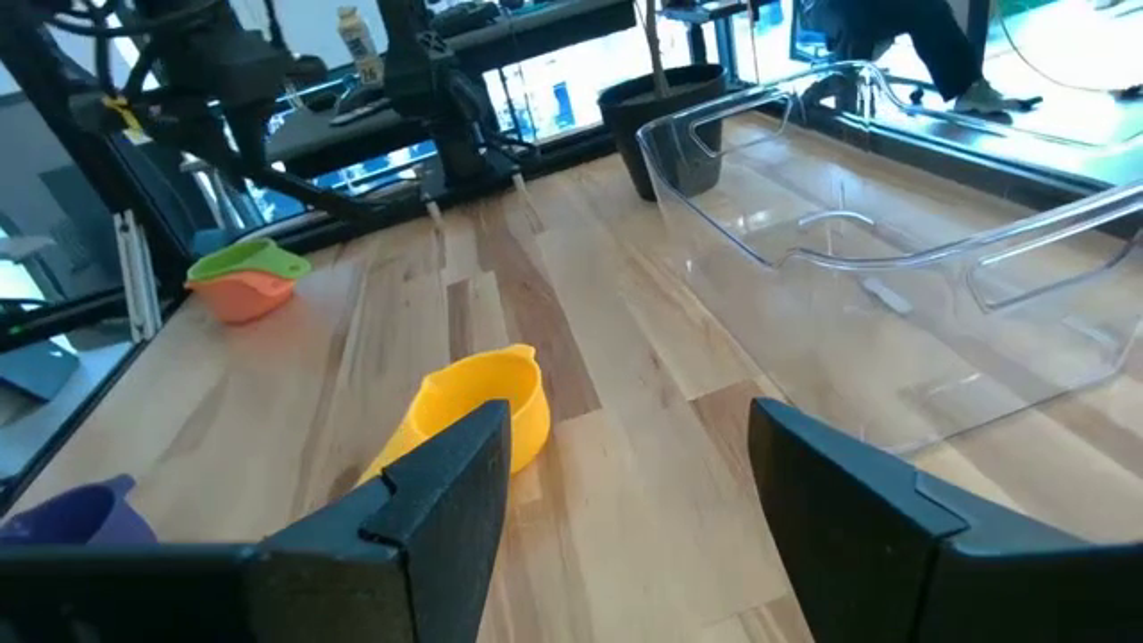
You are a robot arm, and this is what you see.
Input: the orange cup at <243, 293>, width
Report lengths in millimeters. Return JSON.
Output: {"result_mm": 49}
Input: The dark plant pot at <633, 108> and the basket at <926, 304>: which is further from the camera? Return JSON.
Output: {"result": "dark plant pot"}
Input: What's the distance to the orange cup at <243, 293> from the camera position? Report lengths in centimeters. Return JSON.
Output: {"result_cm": 54.7}
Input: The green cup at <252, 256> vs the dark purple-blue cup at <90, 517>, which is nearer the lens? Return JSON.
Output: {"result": "dark purple-blue cup"}
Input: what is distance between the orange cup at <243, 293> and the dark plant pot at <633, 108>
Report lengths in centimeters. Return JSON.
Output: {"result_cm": 40.2}
